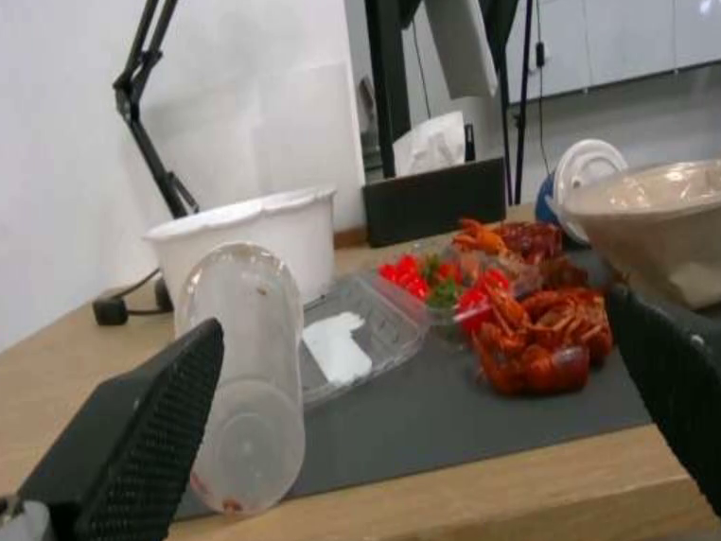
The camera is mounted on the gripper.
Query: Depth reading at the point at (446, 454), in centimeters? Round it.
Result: 24 cm.
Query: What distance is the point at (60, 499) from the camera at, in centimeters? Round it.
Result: 7 cm.
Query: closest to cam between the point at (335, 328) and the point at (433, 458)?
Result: The point at (433, 458).
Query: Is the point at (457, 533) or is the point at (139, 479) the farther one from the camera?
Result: The point at (457, 533).
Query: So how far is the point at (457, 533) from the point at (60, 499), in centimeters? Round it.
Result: 17 cm.
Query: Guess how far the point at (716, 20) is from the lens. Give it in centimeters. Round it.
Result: 245 cm.
